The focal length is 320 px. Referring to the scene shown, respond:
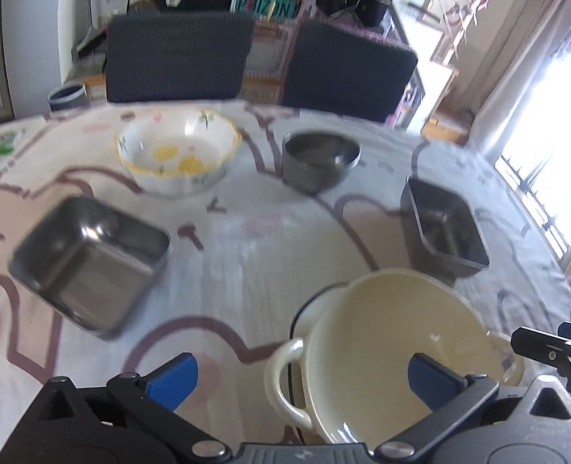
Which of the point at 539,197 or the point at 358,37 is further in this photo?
the point at 539,197

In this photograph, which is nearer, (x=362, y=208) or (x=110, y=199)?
(x=110, y=199)

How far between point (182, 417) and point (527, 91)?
3000mm

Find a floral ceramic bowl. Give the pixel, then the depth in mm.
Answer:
(180,153), 391 mm

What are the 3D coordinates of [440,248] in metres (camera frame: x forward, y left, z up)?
(0.386, -0.204, -0.017)

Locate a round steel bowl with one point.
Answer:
[320,162]

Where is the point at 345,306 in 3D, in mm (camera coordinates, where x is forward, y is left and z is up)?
(227, -44, -54)

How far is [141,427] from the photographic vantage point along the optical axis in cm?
6.4

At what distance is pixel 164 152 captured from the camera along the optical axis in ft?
1.28

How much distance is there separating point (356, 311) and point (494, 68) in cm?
307.5

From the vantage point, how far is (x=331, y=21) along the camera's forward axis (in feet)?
5.03

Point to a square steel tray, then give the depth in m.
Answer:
(90, 260), 0.266 m

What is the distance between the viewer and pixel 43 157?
34.7 cm

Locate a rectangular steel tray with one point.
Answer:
(444, 230)

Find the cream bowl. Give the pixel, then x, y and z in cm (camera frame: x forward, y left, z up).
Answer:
(393, 346), at (24.6, -9.1, -9.5)

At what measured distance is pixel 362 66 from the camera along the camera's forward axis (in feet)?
2.88

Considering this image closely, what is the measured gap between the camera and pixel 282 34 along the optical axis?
5.384 feet

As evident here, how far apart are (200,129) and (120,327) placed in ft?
0.93

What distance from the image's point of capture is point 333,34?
80.3cm

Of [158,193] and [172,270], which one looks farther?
[158,193]

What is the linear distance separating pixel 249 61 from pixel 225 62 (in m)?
1.15

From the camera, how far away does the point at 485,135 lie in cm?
224.7
